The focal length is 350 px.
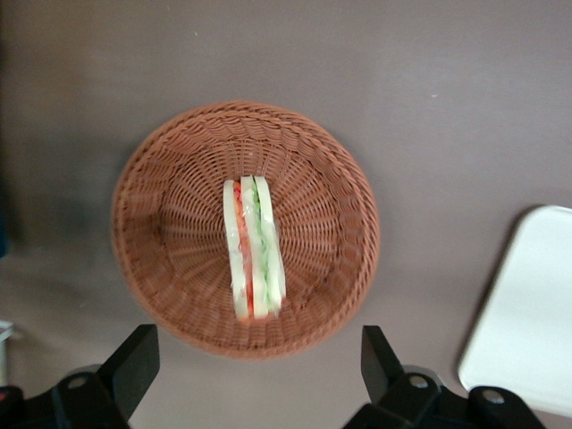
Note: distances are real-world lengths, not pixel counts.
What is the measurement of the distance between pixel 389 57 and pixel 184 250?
325 millimetres

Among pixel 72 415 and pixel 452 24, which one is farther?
pixel 452 24

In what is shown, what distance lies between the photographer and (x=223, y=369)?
487 millimetres

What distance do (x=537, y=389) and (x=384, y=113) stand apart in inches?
16.53

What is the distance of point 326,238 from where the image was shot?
417mm

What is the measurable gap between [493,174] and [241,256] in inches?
11.79

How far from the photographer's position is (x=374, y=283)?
17.30 inches

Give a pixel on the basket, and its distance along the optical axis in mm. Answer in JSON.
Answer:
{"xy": [143, 231], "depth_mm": 411}

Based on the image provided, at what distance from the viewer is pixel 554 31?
35.5cm

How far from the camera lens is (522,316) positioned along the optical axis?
435mm

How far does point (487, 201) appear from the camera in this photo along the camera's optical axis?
1.323ft

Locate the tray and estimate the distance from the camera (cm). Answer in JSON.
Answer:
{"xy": [527, 323], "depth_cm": 43.7}

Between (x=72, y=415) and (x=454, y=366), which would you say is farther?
(x=454, y=366)

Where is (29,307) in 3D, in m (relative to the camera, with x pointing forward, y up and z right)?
(0.479, -0.123, -0.359)

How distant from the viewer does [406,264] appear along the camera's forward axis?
1.410 ft

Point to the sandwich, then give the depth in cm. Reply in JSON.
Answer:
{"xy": [254, 259], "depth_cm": 33.7}

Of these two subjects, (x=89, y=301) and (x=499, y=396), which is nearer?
(x=499, y=396)

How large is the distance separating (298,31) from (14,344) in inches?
22.43

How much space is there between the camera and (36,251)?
45.5 cm

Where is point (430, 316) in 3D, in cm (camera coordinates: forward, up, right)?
(44.7, -12.6, 18.4)
